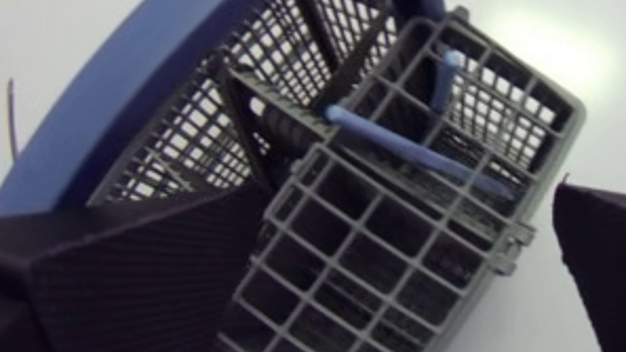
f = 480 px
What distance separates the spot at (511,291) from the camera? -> 248 mm
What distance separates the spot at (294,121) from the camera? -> 198 mm
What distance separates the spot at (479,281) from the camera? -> 143 mm
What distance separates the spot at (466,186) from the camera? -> 148 mm
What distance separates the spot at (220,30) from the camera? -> 84 mm
